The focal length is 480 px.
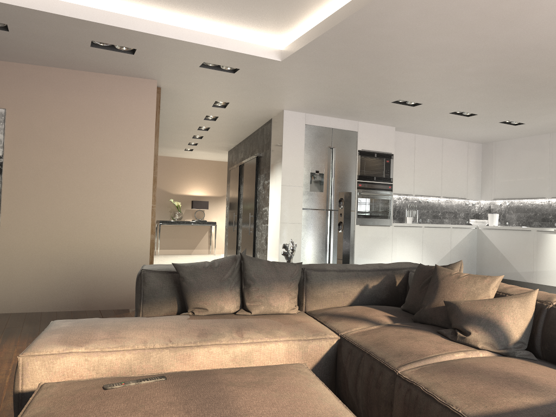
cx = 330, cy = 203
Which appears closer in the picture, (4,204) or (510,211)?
(4,204)

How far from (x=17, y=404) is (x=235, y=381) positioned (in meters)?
1.18

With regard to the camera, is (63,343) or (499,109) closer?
(63,343)

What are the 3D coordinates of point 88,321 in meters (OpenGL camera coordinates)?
(-1.36, -0.66, -2.69)

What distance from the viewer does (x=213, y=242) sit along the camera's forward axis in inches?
502

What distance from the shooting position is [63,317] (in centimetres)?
462

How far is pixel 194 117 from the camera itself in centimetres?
717

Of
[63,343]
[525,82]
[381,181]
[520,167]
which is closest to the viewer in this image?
[63,343]

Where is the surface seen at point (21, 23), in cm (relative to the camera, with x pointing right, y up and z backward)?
(-244, 143, -378)

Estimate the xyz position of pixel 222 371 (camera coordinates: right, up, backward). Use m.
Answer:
(-0.43, -0.67, -1.91)

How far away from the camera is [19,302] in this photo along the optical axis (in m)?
4.76

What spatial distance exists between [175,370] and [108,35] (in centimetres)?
295

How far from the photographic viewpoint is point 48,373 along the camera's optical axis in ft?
7.08

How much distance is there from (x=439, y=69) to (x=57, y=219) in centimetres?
412

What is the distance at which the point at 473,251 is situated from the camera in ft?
27.1

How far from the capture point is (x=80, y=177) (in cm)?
498

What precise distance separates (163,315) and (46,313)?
2526mm

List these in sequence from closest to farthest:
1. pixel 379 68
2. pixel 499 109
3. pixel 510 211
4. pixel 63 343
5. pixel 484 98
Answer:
pixel 63 343 → pixel 379 68 → pixel 484 98 → pixel 499 109 → pixel 510 211

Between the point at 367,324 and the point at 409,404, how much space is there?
2.98 feet

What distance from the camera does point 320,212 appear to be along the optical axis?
22.2 ft

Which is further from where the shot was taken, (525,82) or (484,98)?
(484,98)

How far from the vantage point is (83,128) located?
5.00 meters

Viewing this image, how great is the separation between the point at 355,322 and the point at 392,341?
0.47 m
